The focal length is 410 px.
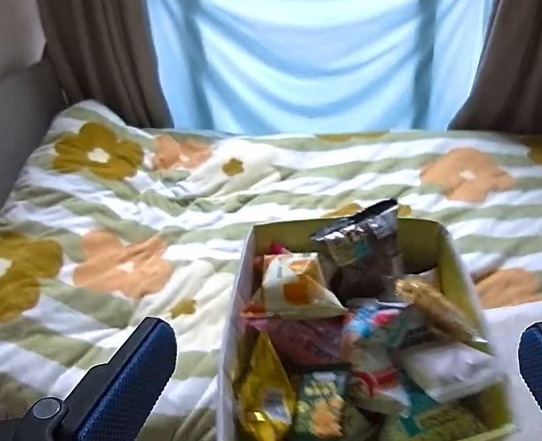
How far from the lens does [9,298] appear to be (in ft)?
2.416

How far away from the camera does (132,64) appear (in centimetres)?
142.3

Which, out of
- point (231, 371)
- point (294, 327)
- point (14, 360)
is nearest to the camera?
point (231, 371)

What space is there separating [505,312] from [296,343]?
1.037ft

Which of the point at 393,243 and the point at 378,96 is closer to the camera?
the point at 393,243

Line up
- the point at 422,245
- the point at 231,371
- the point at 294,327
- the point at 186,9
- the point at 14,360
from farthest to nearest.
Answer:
the point at 186,9 → the point at 14,360 → the point at 422,245 → the point at 294,327 → the point at 231,371

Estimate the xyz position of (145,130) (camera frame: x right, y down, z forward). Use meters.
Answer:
(-0.473, -0.322, 1.444)

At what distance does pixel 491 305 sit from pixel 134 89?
140.4cm

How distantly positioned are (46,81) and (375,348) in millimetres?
1491

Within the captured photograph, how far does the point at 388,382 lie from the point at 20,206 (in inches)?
40.57

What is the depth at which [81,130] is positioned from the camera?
122.0 centimetres

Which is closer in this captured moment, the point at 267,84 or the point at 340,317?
the point at 340,317

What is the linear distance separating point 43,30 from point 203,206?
3.206 feet

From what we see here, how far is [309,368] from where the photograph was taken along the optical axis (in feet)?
1.271

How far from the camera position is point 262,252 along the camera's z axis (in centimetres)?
52.4

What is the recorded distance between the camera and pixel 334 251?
1.490 feet

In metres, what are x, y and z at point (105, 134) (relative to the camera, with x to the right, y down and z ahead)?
(-0.561, -0.275, 1.262)

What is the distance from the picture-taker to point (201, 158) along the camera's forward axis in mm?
1282

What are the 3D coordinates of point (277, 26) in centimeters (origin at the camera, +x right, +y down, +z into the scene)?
(0.4, -73.2, 143.2)

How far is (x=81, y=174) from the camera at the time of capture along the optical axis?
109.4 centimetres

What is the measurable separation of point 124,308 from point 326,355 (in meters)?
0.556

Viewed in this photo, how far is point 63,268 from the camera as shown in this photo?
855 mm
